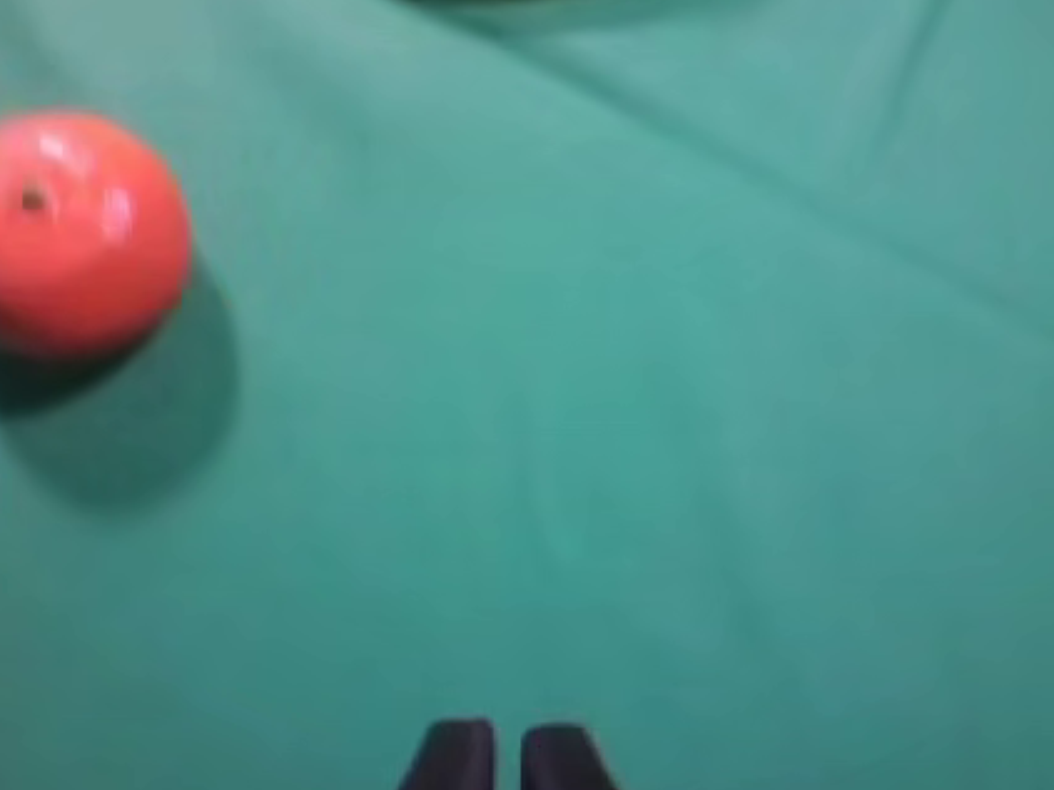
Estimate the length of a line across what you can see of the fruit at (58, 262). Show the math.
Real size ≈ 7.2 cm
Edges: (58, 110), (58, 360)
Apparent size = 360 - 110 = 250 px
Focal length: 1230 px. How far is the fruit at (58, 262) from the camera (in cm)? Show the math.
Distance from the camera = focal length * real size / apparent size = 1230 * 7.2 / 250 = 35.4 cm
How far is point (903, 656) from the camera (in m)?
0.377
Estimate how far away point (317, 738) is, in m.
0.372
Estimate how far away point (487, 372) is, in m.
0.398
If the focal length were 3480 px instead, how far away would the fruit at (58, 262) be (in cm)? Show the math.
Distance from the camera = focal length * real size / apparent size = 3480 * 7.2 / 250 = 100.2 cm
